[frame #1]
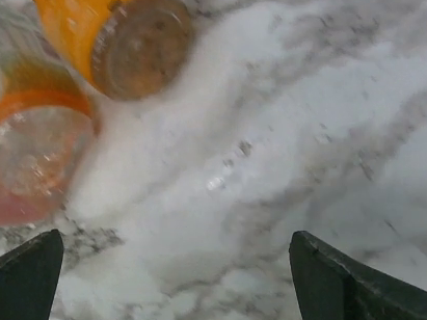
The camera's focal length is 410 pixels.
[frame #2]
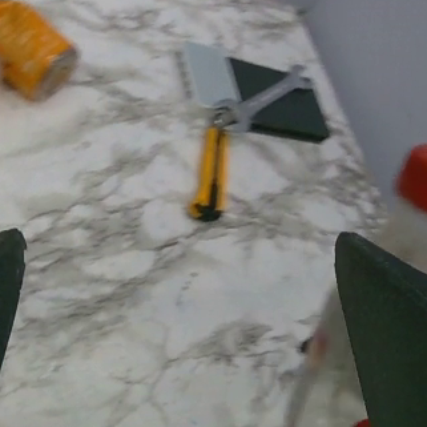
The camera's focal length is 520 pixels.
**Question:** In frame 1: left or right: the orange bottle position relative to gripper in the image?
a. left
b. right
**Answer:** a

